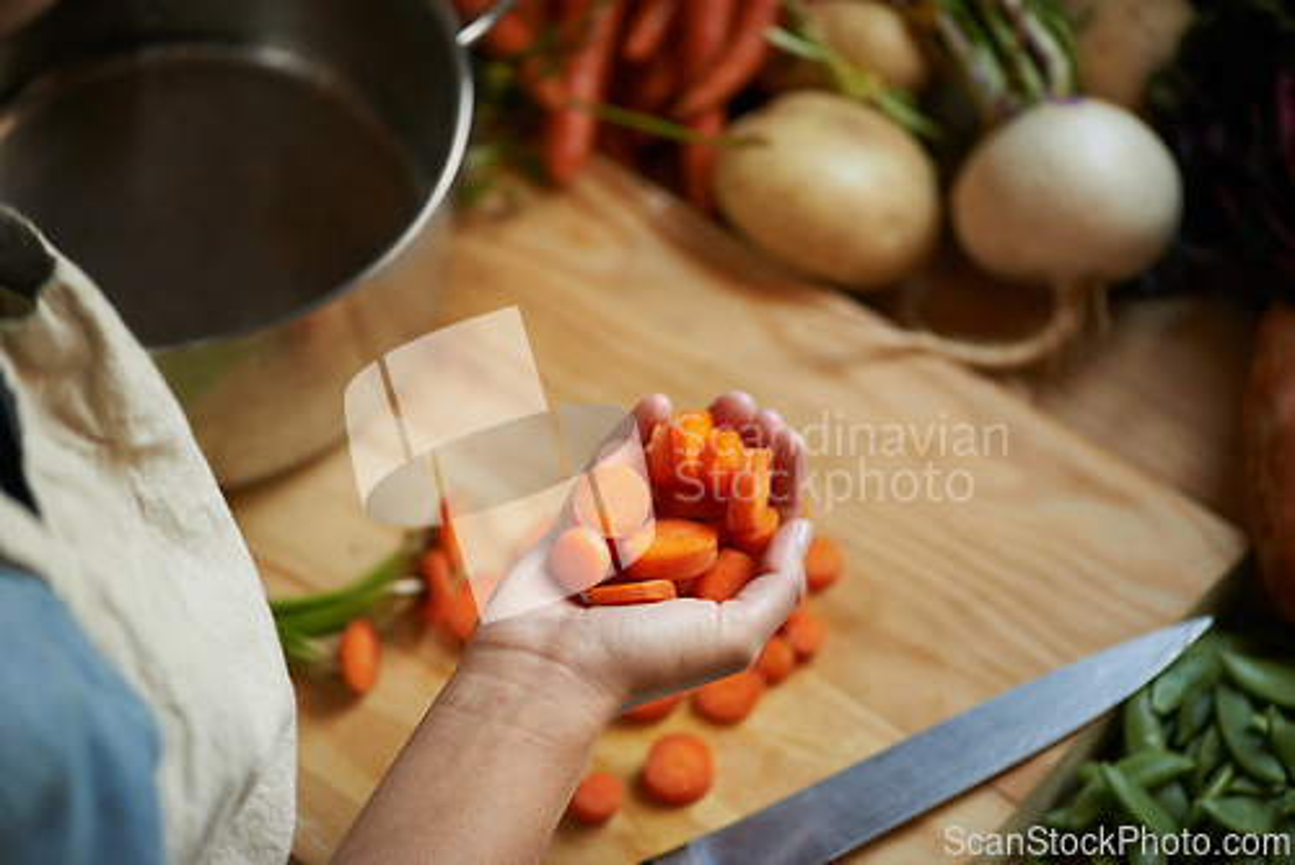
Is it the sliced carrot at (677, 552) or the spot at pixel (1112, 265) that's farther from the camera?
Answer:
the spot at pixel (1112, 265)
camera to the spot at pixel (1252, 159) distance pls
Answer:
774 millimetres
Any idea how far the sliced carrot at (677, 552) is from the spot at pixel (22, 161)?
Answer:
402 millimetres
